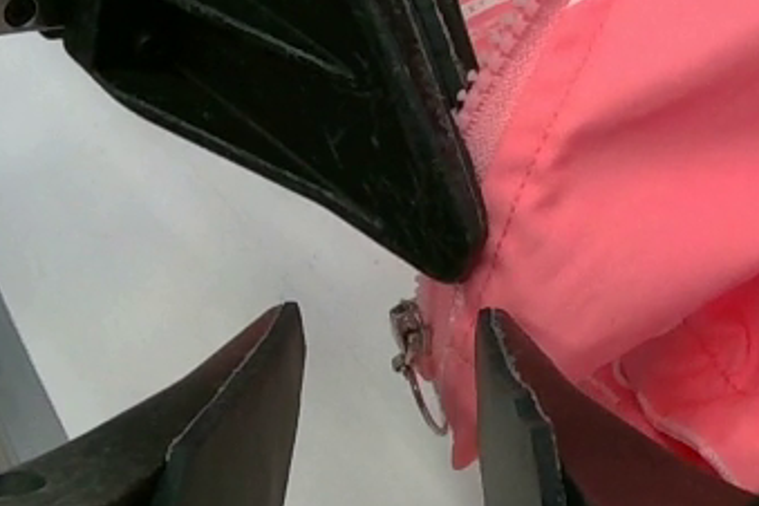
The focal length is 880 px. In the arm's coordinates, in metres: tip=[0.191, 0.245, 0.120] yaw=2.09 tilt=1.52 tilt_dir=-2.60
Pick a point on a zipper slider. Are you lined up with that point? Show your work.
Zipper slider: pixel (410, 332)
Spot straight below the gripper: (442, 396)
Error right in the image ≈ -0.006 m
Error up in the image ≈ 0.014 m
Image right, in the arm's axes = (cos(yaw), sin(yaw)) = (cos(2.09), sin(2.09)) = (-0.496, 0.868)
Image up, in the arm's axes = (-sin(yaw), cos(yaw)) = (-0.868, -0.496)
Move = error right × image right + error up × image up = -0.006 × (-0.496, 0.868) + 0.014 × (-0.868, -0.496) = (-0.009, -0.012) m
New position = tip + move = (0.191, 0.245) + (-0.009, -0.012) = (0.182, 0.233) m
Length of the move = √((-0.009)² + (-0.012)²) = 0.015 m
Lined up (within 0.02 m)? 0.015 < 0.02, so yes
